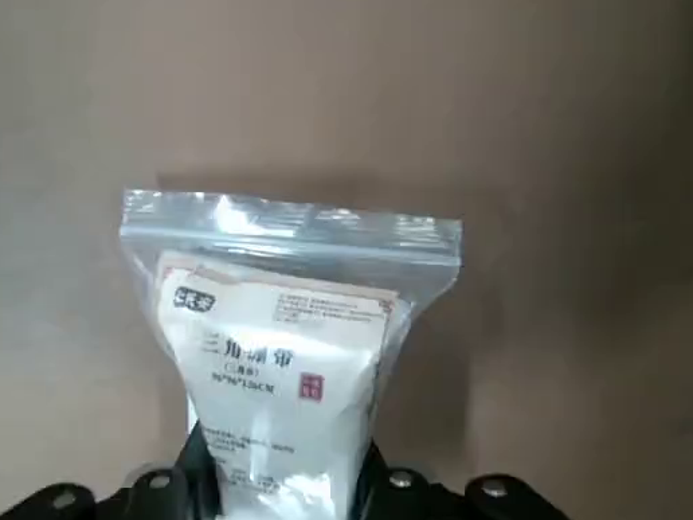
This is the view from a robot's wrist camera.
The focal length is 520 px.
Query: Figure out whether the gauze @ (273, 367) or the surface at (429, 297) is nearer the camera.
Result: The gauze @ (273, 367)
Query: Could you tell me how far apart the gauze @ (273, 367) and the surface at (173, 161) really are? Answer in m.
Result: 0.072 m
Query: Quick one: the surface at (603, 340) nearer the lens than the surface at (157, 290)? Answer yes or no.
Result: No
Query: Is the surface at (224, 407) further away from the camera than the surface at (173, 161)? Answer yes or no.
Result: No
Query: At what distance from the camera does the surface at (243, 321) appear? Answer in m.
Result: 0.114 m
